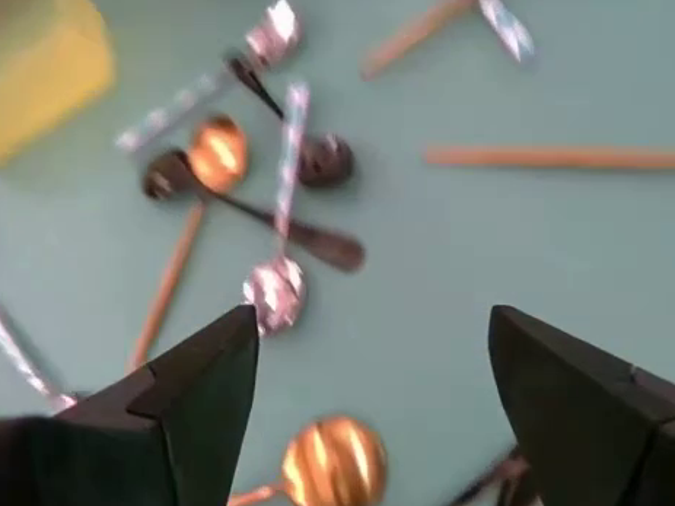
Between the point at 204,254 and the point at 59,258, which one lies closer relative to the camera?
the point at 204,254

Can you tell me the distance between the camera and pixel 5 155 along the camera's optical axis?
1.414 ft

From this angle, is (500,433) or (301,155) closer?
(500,433)

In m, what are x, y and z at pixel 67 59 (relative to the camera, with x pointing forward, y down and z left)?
(0.380, -0.160, 0.222)

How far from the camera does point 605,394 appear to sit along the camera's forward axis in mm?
65

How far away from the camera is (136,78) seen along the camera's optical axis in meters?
0.410

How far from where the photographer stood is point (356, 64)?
331 millimetres

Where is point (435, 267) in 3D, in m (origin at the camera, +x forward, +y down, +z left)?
(0.265, 0.008, -0.055)

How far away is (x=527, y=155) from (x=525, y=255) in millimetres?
58

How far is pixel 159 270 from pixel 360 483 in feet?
0.650

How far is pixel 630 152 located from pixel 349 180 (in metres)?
0.157

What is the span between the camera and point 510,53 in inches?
11.46

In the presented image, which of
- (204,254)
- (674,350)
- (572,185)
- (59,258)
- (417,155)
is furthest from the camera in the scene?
(59,258)

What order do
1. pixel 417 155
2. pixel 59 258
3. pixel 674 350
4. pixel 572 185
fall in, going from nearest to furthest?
pixel 674 350 → pixel 572 185 → pixel 417 155 → pixel 59 258

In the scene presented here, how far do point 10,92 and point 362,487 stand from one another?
0.407 metres

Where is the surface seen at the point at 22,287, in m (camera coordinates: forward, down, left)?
(0.375, 0.028, 0.255)

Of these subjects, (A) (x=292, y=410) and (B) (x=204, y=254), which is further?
(B) (x=204, y=254)

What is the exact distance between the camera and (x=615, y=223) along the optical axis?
240mm

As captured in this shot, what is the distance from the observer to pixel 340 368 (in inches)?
10.43

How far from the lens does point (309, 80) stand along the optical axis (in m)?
0.341

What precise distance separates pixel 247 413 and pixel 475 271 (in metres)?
0.203

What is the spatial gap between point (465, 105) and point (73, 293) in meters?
0.312

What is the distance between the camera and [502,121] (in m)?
0.280
